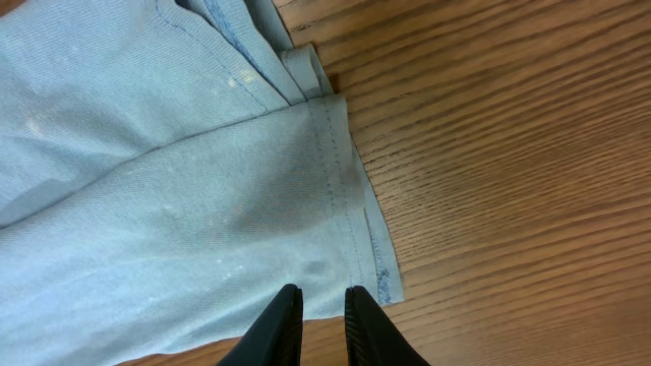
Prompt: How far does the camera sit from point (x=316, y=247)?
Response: About 18.2 cm.

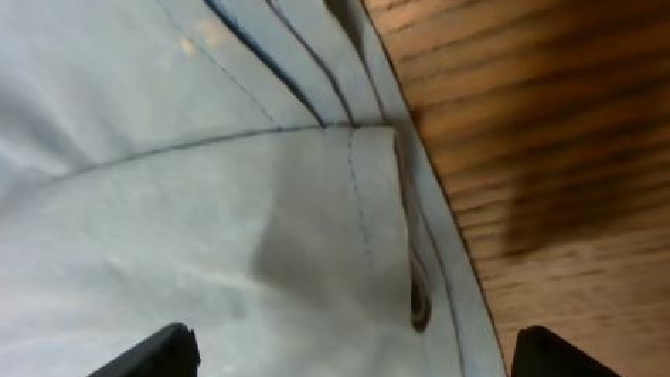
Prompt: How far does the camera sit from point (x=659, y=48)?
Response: About 8.2 cm.

